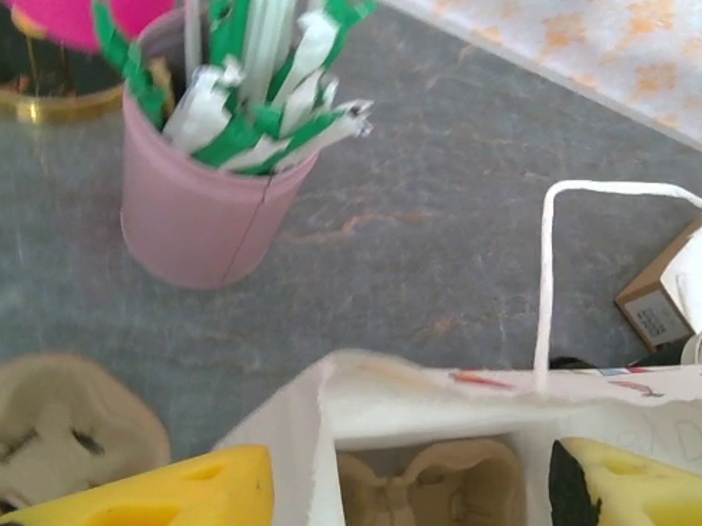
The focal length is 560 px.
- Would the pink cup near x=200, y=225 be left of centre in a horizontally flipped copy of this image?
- No.
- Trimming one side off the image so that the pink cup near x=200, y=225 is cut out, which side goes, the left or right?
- Left.
